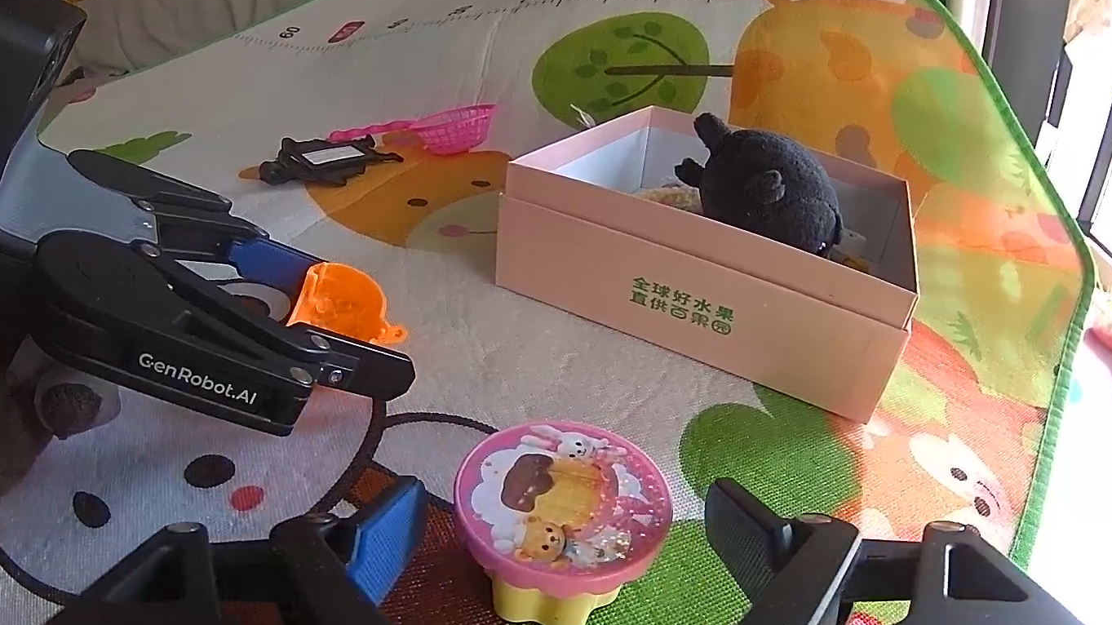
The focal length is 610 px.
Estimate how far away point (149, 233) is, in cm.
16.0
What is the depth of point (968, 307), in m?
0.356
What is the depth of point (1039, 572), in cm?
18.2
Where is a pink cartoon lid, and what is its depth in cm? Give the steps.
Position in the image: (561, 507)
Endpoints: (455, 481), (666, 535)
Span in pixels = √((666 - 455)² + (535 - 481)²) = 218 px
Real span ≈ 5.4 cm
Depth = focal length × real span / span in pixels = 610 × 5.4 / 218 = 15.1 cm
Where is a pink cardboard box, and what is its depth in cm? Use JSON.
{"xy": [779, 316], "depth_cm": 24.8}
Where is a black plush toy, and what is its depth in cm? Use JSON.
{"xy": [760, 183], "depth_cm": 26.9}
